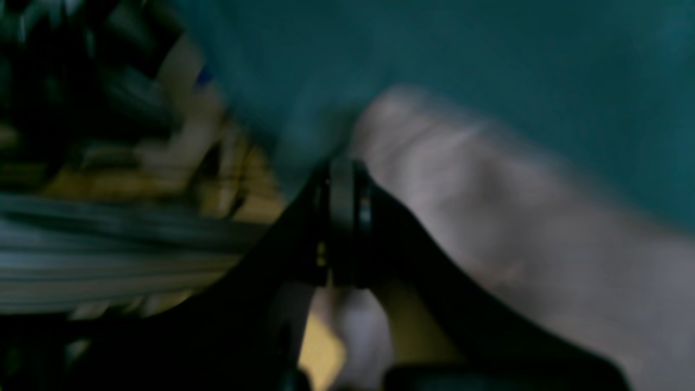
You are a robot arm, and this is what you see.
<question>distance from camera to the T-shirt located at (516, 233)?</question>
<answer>6.8in or so.</answer>
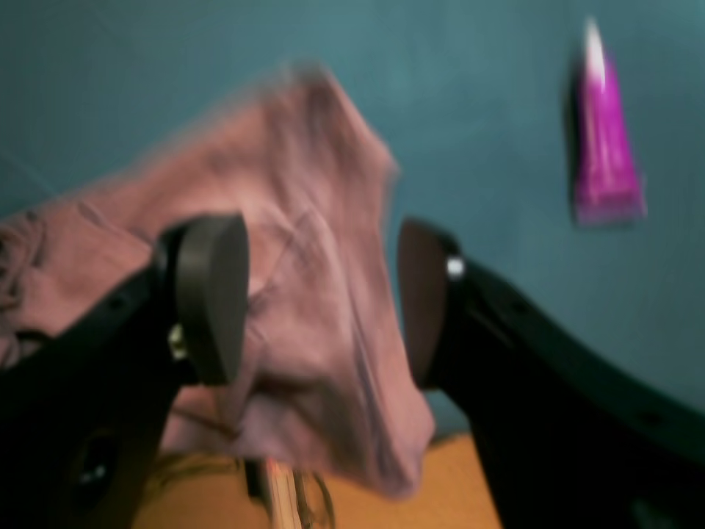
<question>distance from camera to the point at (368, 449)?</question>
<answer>7.5in or so.</answer>
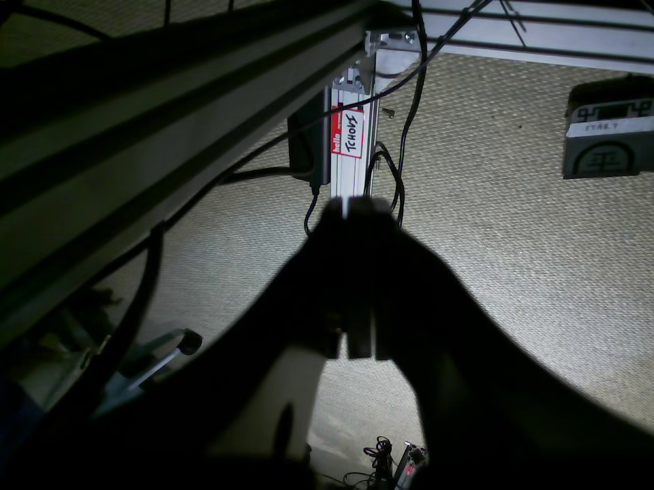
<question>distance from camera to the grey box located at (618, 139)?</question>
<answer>18.1in or so.</answer>
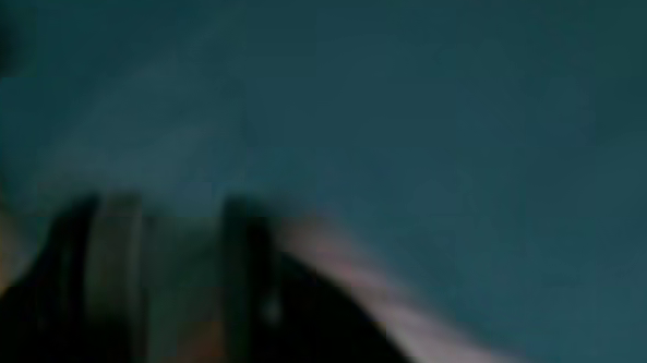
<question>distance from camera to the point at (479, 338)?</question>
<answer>10.7in or so.</answer>
